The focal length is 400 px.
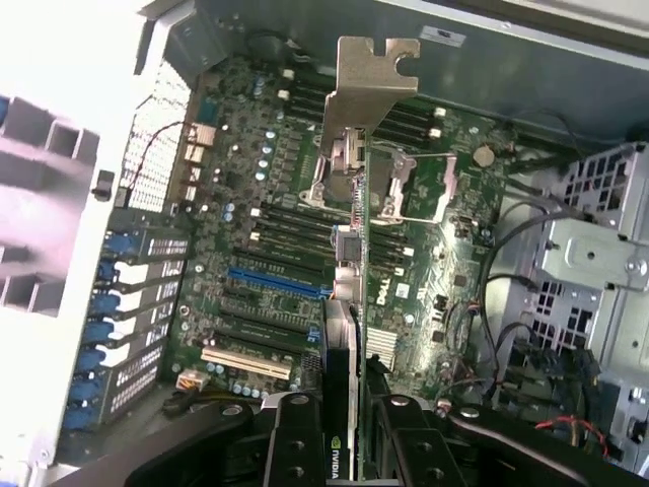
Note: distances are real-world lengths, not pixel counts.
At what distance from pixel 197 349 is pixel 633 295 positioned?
38.2 centimetres

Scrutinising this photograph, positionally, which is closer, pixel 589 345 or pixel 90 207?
pixel 90 207

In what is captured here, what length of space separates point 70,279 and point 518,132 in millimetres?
411

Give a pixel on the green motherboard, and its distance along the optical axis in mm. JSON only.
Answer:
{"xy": [253, 213], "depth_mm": 371}

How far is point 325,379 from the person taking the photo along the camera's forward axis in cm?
12.9

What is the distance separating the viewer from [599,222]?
33.6cm

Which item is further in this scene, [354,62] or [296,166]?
[296,166]

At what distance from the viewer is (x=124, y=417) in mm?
312

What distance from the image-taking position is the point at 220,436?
0.293 feet

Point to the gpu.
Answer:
(349, 263)

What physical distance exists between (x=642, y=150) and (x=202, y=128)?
0.369 metres

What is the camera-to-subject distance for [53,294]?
38.9cm

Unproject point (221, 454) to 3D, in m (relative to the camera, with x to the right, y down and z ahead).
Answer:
(-0.024, 0.048, 0.092)

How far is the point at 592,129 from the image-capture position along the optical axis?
1.197 feet

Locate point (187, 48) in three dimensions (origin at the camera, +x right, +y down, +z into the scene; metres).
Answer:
(-0.102, -0.149, 0.296)

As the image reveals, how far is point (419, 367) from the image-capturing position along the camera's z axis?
0.391m

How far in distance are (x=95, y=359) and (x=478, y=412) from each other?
26.2 cm

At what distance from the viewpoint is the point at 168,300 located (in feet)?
1.204

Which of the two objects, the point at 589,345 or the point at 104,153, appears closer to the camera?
the point at 104,153
